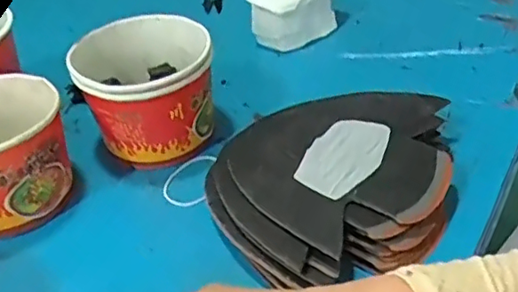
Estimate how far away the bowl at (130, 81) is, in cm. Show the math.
Endpoints: (140, 15), (139, 168)
Actual span: about 13.2 cm
Span in pixels = sqrt((140 - 139)^2 + (168 - 15)^2) = 153 px
Focal length: about 590 px
Depth = focal length * actual span / span in pixels = 590 * 13.2 / 153 = 50.9 cm
